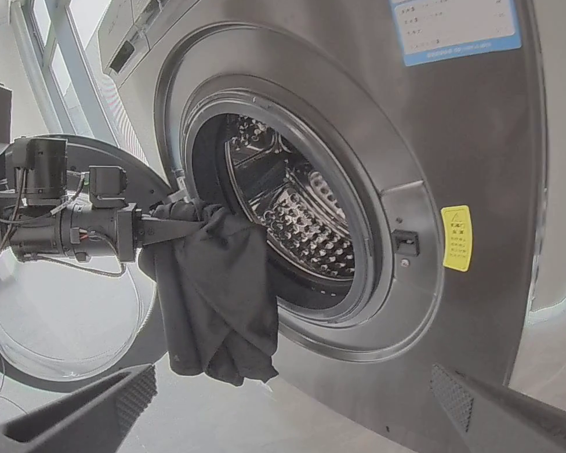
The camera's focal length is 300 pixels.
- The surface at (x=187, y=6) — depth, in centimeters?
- 24.4 cm
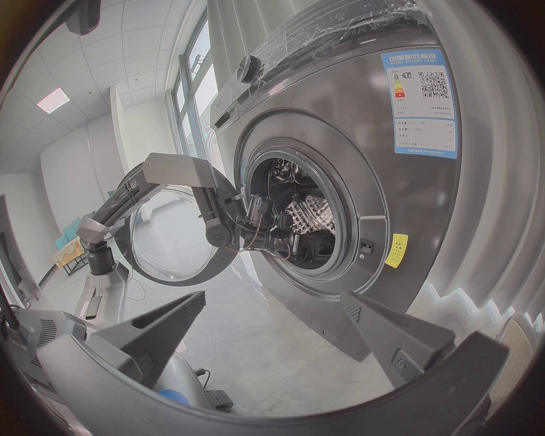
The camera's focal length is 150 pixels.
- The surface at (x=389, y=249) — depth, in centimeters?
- 16.4 cm
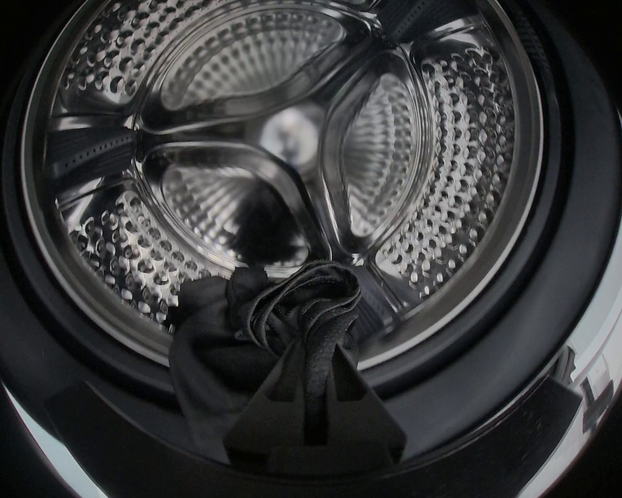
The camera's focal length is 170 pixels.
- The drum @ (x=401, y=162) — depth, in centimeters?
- 26.9 cm
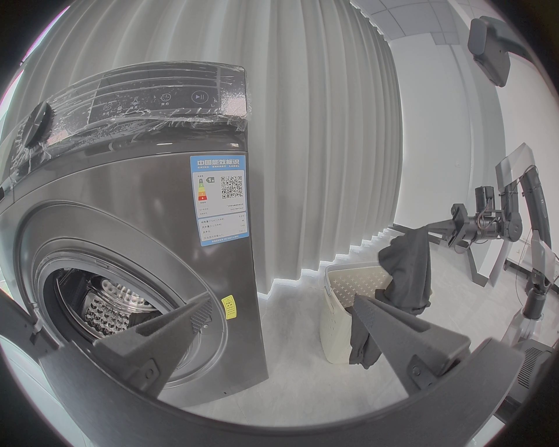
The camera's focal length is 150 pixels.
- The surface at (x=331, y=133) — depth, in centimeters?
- 79.9 cm
